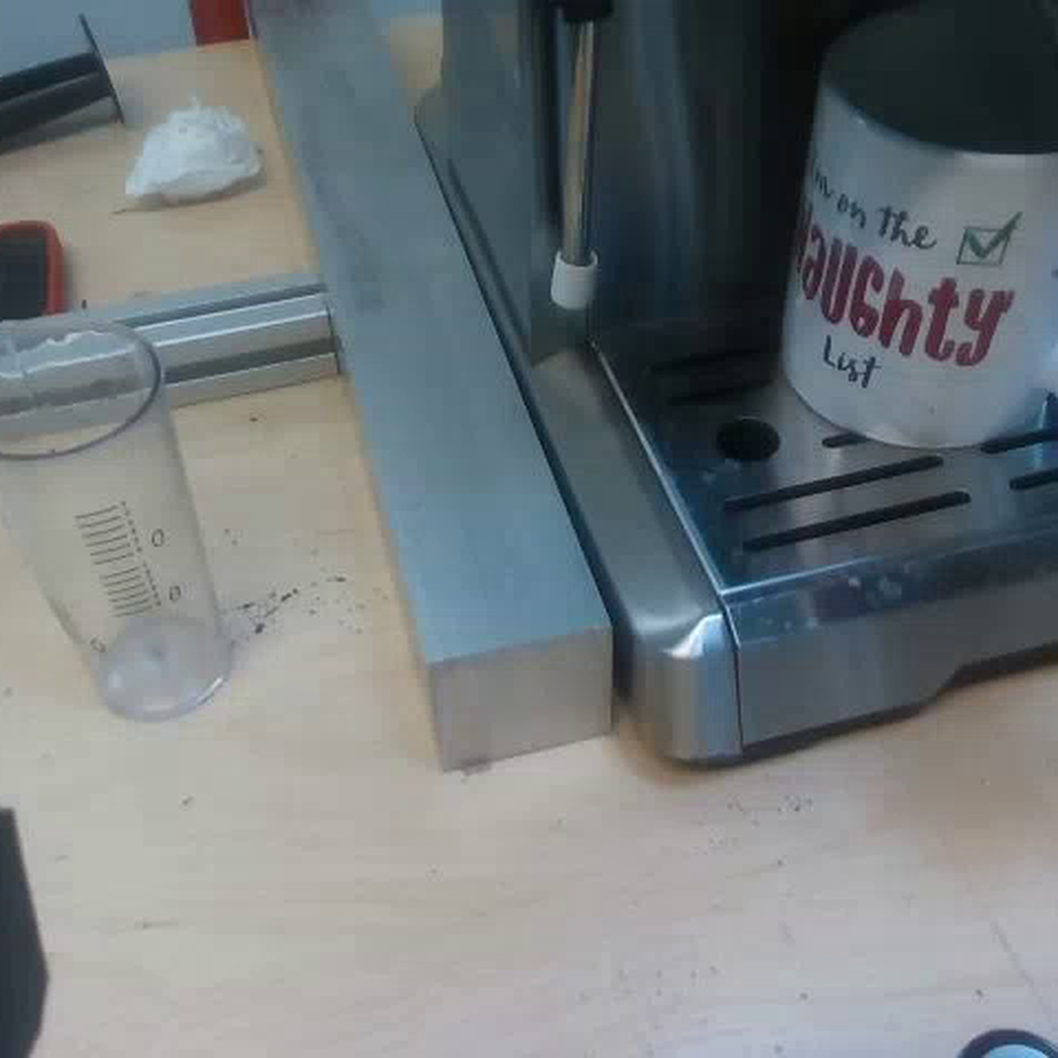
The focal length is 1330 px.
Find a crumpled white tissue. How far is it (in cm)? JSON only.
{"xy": [192, 157], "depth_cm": 56.0}
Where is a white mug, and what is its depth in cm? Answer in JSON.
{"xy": [959, 276], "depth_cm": 33.3}
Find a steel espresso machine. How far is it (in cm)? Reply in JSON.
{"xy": [671, 199], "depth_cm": 38.7}
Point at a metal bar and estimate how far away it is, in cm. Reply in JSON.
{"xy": [430, 422], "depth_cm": 40.6}
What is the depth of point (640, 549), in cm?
36.0
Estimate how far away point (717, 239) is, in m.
0.400
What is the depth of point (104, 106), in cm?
62.7
